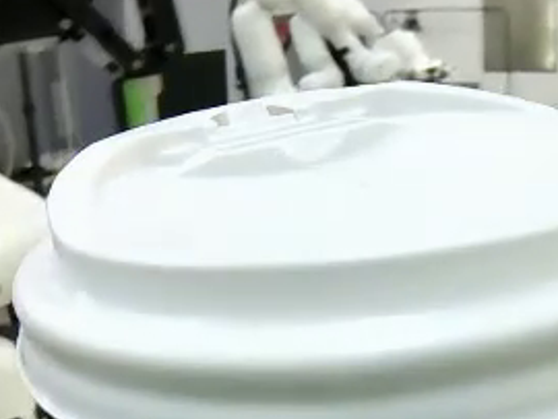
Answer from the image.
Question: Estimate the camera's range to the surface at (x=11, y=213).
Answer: 72.3 centimetres from the camera.

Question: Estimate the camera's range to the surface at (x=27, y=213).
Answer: 73.9 centimetres from the camera.

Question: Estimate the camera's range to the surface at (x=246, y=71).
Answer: 219.4 centimetres from the camera.

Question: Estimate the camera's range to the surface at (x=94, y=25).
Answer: 34.7 centimetres from the camera.

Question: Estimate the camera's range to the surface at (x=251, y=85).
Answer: 214.5 centimetres from the camera.

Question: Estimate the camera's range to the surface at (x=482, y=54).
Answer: 581.9 centimetres from the camera.

